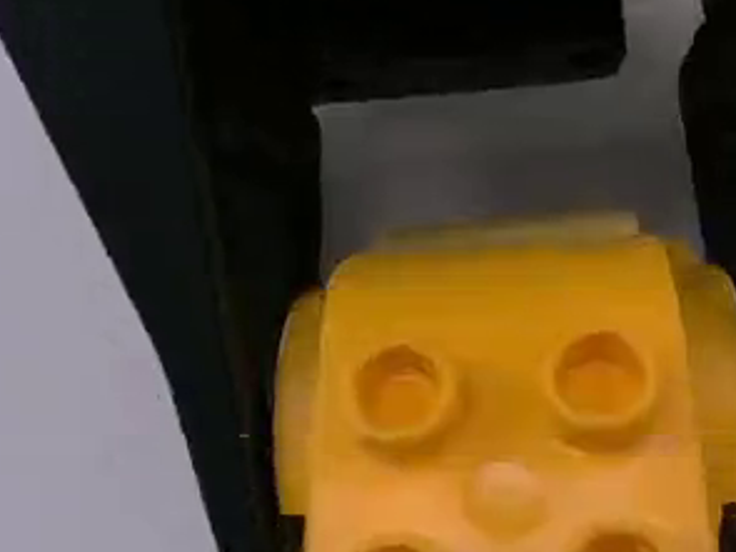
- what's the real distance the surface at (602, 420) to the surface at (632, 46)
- ~11.0 centimeters.
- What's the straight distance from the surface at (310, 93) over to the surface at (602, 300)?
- ~7.1 centimeters.
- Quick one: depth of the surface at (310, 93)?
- ~14.5 centimeters.
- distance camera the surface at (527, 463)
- ~8.2 centimeters.
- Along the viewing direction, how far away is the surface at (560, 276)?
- ~9.0 centimeters.
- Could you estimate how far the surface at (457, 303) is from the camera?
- ~9.0 centimeters.
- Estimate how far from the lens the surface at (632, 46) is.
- ~17.1 centimeters.
